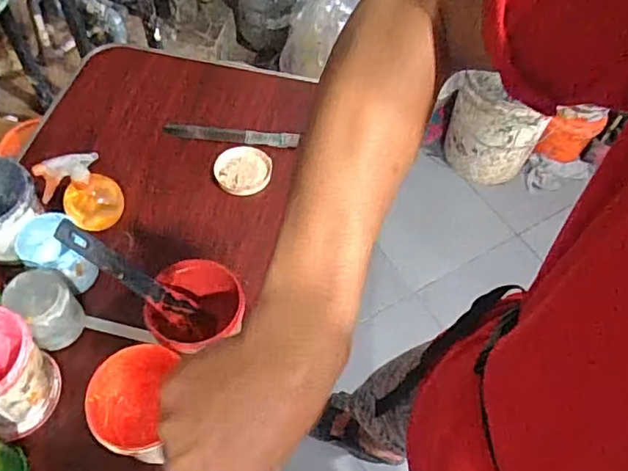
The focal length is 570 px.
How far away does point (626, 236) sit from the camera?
28.6 centimetres

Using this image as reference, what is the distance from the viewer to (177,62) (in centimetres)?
116.0

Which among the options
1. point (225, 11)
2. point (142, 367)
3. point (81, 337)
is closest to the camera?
point (142, 367)

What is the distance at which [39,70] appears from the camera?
185.9cm

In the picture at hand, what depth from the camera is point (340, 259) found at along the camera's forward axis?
325 mm

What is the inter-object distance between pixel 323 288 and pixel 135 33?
2013 mm

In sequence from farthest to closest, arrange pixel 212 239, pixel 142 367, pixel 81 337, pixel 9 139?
1. pixel 9 139
2. pixel 212 239
3. pixel 81 337
4. pixel 142 367

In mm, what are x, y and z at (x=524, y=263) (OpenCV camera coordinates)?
(628, 84, 1708)

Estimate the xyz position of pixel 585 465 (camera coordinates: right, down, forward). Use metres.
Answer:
(0.143, 0.121, 0.302)

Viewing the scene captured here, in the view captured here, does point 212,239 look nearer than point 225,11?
Yes

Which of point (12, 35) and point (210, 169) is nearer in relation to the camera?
point (210, 169)

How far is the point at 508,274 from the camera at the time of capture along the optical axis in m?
1.701

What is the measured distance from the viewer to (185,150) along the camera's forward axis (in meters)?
1.042

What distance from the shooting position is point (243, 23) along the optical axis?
215.2cm

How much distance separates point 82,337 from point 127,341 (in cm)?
7.1

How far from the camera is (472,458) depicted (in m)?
0.456

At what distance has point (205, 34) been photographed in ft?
7.012

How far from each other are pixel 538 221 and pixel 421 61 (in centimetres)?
152.2

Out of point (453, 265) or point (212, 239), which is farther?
point (453, 265)

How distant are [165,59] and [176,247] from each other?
43.4cm

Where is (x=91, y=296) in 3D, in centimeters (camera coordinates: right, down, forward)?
(-34.6, 9.5, 87.0)

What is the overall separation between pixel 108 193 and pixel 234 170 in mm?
221

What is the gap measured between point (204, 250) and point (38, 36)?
1256mm
